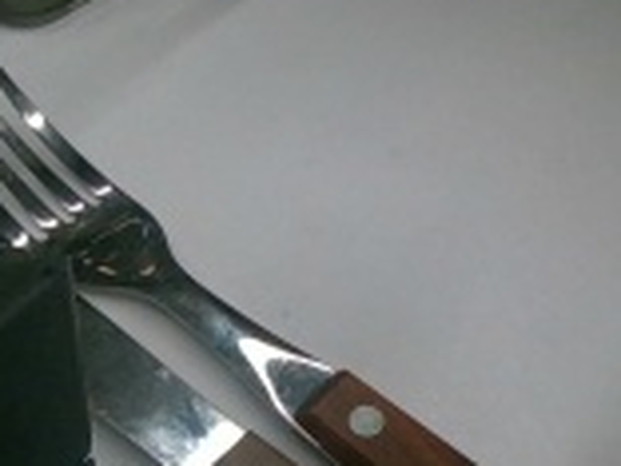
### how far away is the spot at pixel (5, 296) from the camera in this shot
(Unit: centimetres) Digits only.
8.1

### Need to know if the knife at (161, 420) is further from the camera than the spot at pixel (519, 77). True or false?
false

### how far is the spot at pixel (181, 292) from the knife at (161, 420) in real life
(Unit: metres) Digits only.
0.028

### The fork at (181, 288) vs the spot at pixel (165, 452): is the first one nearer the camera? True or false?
false

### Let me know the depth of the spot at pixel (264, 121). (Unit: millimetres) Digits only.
205

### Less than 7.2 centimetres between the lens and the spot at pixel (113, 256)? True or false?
false

